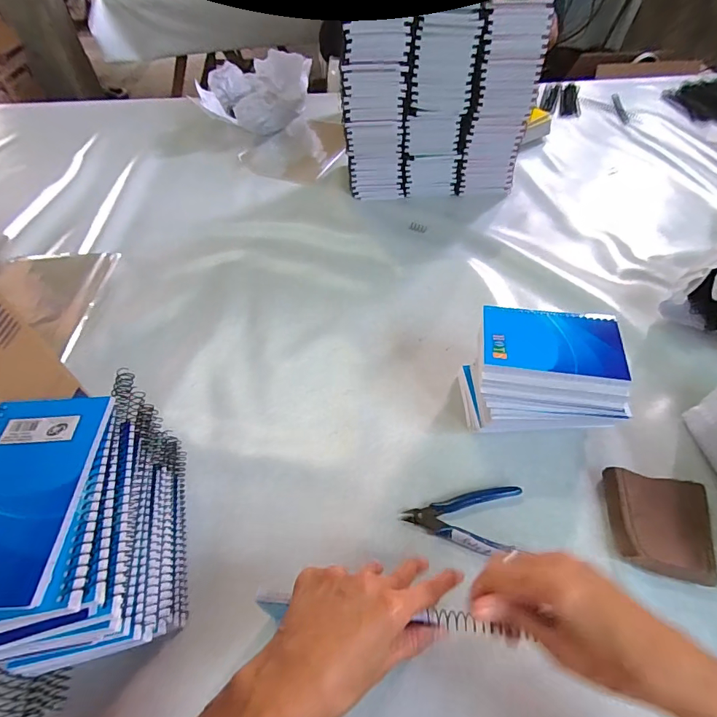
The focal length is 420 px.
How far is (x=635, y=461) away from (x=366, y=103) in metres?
0.603

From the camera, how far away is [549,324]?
16.74 inches

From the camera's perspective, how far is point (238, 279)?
0.650 metres

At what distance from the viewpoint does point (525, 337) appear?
0.415 metres

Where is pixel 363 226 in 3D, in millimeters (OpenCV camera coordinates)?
(8, -226, 719)

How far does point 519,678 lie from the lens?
32.9cm

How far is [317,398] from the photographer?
505 millimetres

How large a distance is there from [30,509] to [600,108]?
4.104ft

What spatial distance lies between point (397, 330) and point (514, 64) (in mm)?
434

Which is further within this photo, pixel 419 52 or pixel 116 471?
pixel 419 52

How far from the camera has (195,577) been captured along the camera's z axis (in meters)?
0.380

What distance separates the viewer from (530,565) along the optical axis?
27.2 centimetres

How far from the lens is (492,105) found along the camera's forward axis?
2.156 feet

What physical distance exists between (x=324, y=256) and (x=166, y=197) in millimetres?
401

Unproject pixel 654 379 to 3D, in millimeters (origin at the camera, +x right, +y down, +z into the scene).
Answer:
(358, 25, 506)

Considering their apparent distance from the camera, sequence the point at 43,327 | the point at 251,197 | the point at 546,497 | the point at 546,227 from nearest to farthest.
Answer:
1. the point at 546,497
2. the point at 43,327
3. the point at 546,227
4. the point at 251,197

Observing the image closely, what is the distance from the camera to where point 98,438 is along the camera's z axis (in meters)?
0.281

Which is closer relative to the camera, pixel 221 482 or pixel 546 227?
pixel 221 482

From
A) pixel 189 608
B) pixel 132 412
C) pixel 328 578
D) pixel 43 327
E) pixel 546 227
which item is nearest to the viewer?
pixel 328 578

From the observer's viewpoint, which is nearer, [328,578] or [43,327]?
[328,578]

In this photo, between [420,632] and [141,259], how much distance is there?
26.17 inches

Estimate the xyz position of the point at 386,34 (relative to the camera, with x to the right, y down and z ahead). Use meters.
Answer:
(0.038, -0.437, 0.566)

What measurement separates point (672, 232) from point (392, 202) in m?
0.487
